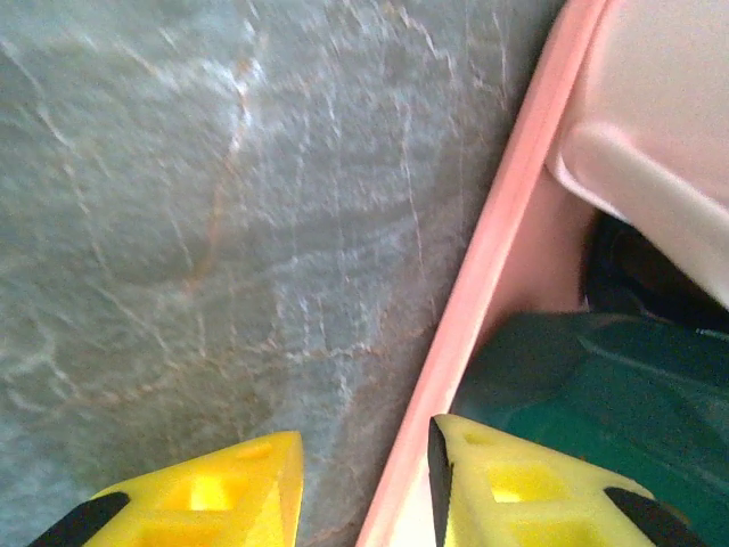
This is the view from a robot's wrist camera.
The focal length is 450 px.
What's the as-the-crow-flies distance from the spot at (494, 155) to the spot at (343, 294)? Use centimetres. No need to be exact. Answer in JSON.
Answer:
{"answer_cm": 6}
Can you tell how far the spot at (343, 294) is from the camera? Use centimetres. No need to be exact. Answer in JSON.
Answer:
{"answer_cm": 10}
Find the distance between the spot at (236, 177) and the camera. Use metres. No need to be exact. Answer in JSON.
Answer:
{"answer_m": 0.07}
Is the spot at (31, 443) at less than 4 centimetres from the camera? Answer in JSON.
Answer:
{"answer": false}
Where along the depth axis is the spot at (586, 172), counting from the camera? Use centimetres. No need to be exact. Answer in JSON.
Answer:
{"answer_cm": 11}
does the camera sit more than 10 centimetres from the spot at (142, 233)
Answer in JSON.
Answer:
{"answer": false}
